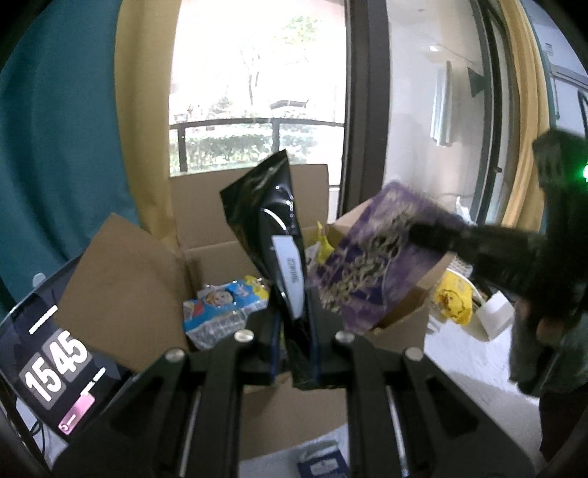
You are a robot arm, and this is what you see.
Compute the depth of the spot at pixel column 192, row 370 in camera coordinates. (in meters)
0.062 m.
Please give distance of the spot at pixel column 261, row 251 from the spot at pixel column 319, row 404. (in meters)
0.162 m.
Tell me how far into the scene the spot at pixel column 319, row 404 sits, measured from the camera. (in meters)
0.162 m.
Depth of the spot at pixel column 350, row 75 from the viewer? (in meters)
0.352 m.
